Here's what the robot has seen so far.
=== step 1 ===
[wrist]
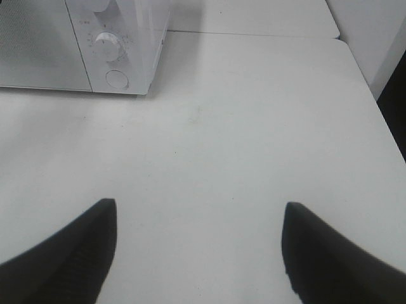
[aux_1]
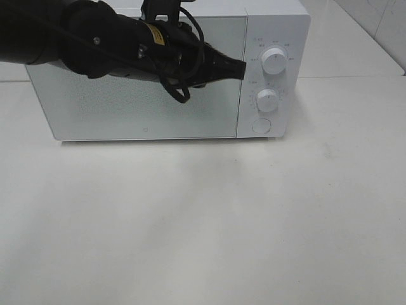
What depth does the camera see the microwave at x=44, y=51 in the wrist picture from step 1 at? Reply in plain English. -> Measured from the camera, the microwave at x=44, y=51 in the wrist picture from step 1 is 47.6 cm away.
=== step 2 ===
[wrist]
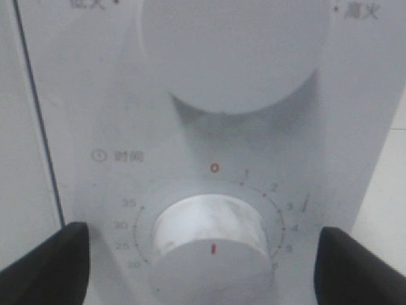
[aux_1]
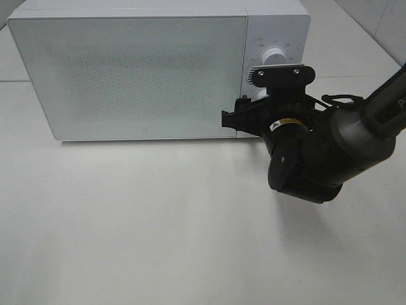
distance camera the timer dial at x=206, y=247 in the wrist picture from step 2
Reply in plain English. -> Looking through the camera, the timer dial at x=206, y=247 in the wrist picture from step 2 is about 10.8 cm away.
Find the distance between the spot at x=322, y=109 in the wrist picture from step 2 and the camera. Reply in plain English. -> The spot at x=322, y=109 in the wrist picture from step 2 has a depth from the camera of 10.3 cm.
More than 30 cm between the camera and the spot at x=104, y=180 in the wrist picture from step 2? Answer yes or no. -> no
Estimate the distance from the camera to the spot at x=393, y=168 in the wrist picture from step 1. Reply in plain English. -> The picture puts the spot at x=393, y=168 in the wrist picture from step 1 at a depth of 45.2 cm.
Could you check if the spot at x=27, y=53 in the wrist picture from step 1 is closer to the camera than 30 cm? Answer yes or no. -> no
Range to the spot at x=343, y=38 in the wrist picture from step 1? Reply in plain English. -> From where the picture was taken, the spot at x=343, y=38 in the wrist picture from step 1 is about 70.1 cm away.
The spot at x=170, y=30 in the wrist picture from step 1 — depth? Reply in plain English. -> The z-distance from the camera to the spot at x=170, y=30 in the wrist picture from step 1 is 69.7 cm.
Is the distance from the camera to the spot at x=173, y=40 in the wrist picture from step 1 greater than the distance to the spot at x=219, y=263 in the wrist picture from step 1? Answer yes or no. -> yes
